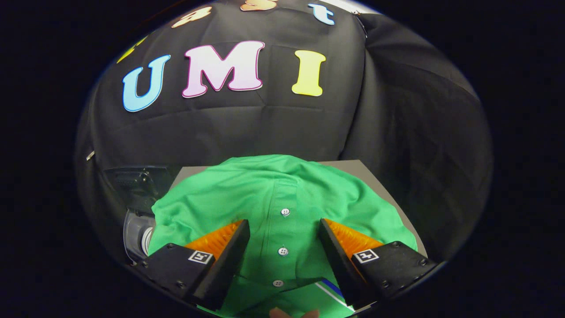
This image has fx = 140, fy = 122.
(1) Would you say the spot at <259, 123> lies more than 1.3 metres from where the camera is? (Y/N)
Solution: N
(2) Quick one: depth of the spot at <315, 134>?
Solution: 0.744 metres
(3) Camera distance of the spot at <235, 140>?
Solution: 0.640 metres
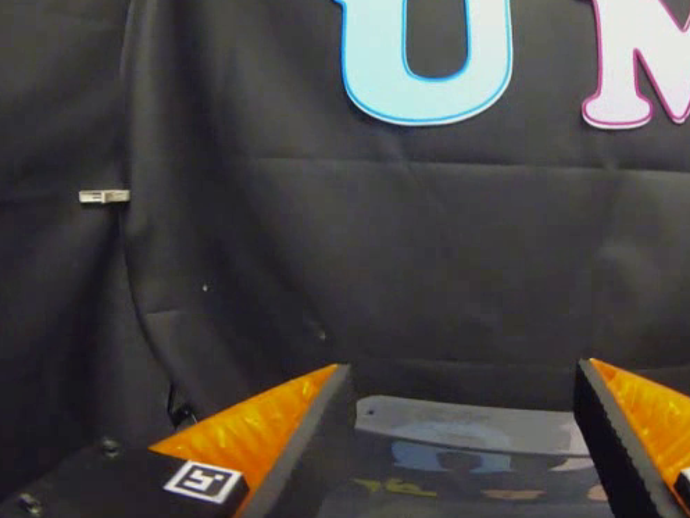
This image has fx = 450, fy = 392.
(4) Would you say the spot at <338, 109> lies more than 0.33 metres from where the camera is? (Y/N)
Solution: Y
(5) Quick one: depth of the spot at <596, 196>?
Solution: 0.605 metres
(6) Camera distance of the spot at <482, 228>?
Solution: 0.686 metres
